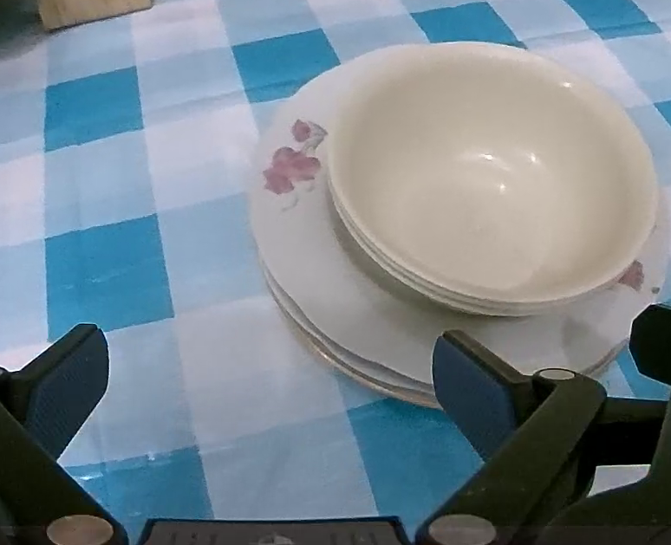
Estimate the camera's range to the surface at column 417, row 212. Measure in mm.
250 mm

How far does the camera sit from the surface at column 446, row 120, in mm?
251 mm

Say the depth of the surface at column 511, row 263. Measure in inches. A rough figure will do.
9 in

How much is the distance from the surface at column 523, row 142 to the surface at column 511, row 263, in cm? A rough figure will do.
5 cm

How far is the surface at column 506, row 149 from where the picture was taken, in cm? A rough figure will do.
26 cm

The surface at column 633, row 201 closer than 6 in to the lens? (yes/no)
No

